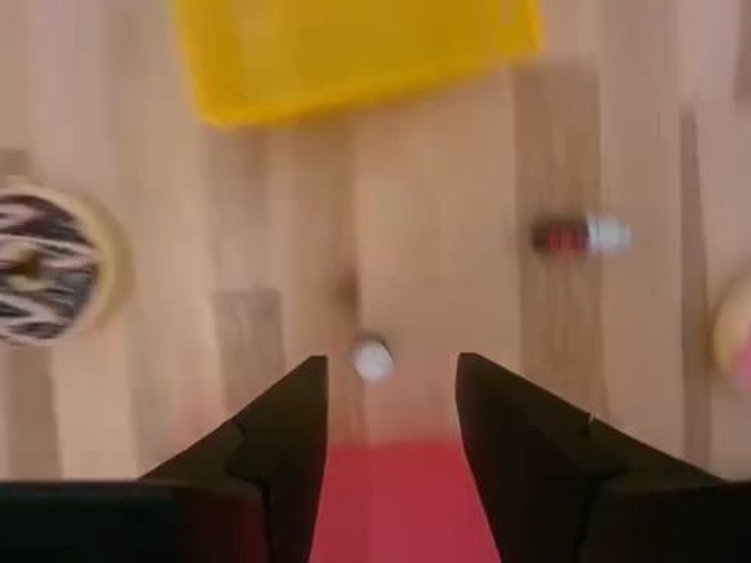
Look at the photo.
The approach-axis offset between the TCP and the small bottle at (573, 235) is 16.6 cm.
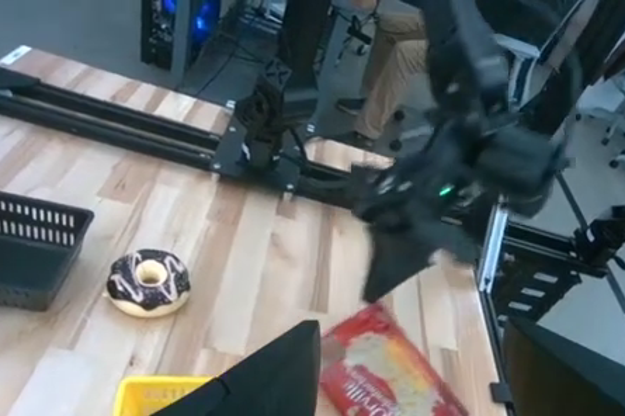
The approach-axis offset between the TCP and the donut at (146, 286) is 33.3 cm.
